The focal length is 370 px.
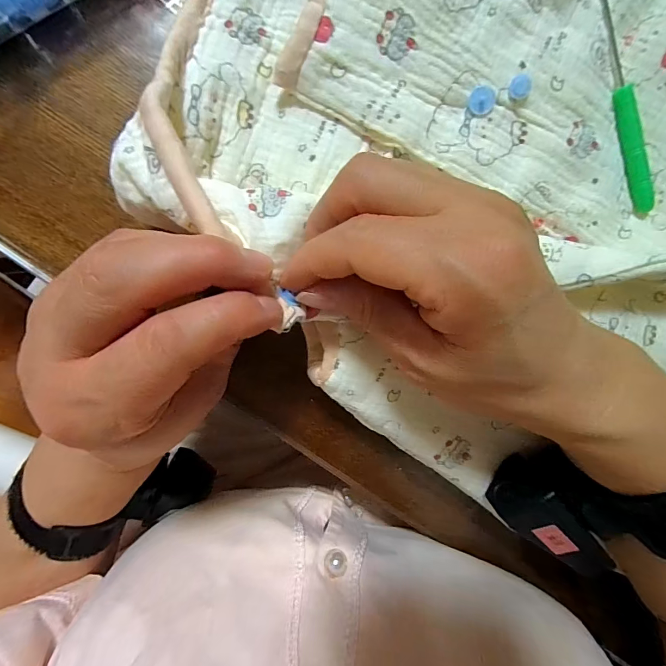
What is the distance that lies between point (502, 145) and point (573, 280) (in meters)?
0.07

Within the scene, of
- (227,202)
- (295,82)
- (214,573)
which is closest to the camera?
(227,202)

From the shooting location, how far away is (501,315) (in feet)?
0.35

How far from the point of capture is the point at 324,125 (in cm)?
17.3

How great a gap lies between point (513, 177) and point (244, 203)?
0.436ft

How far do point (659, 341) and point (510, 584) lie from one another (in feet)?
0.51

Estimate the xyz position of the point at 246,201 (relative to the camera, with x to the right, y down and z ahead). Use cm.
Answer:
(-3.4, -5.1, 14.5)

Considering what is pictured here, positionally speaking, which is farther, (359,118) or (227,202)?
(359,118)

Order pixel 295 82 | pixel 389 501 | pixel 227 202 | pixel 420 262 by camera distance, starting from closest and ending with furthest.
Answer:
pixel 420 262 → pixel 227 202 → pixel 295 82 → pixel 389 501

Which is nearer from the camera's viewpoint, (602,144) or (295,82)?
(295,82)

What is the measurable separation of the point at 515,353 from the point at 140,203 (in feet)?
0.50

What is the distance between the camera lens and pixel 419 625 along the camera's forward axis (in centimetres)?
17.0

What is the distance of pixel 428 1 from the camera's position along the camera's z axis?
0.16 meters

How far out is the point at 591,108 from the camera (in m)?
0.18

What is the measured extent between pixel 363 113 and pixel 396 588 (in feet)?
0.75

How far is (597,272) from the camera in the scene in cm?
17.3

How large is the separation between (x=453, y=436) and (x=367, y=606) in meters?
0.09

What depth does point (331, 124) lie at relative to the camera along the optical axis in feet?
0.57

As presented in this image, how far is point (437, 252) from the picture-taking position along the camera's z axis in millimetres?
108

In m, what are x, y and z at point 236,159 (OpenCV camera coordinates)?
(-0.044, -0.080, 0.172)

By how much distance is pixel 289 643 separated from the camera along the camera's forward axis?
0.18m

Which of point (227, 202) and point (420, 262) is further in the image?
point (227, 202)

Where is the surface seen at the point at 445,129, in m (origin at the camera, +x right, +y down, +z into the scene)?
(0.054, -0.097, 0.177)
